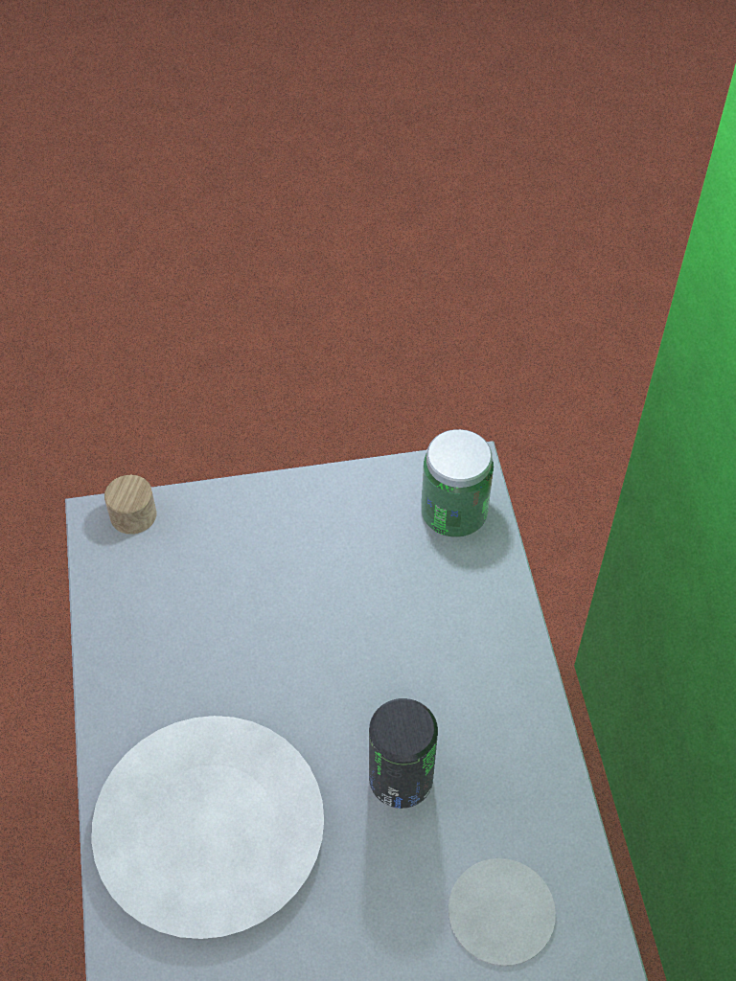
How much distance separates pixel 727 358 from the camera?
1.33 m

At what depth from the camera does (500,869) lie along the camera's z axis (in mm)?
1294

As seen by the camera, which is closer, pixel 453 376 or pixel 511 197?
pixel 453 376

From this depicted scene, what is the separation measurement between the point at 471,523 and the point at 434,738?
12.87 inches

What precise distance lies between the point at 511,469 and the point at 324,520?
92.5cm

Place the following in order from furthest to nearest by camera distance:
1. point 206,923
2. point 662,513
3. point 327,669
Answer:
point 662,513 → point 327,669 → point 206,923

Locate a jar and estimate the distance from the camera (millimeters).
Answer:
(456, 483), 1441 millimeters

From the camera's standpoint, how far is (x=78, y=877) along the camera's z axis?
77.39 inches

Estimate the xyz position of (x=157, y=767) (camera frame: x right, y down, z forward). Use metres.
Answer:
(-0.216, 0.285, 1.350)

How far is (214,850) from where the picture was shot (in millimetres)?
1305

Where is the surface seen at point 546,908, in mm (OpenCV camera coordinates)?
(173, 405, 1271)

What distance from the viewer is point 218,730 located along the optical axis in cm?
137.0

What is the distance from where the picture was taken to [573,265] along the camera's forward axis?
2714 millimetres

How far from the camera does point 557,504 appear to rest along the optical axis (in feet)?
7.75

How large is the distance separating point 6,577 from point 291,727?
104.5 centimetres

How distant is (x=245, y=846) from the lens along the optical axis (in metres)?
1.31

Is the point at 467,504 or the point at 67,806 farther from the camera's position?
the point at 67,806

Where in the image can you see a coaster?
[501, 912]

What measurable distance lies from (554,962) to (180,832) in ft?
1.26
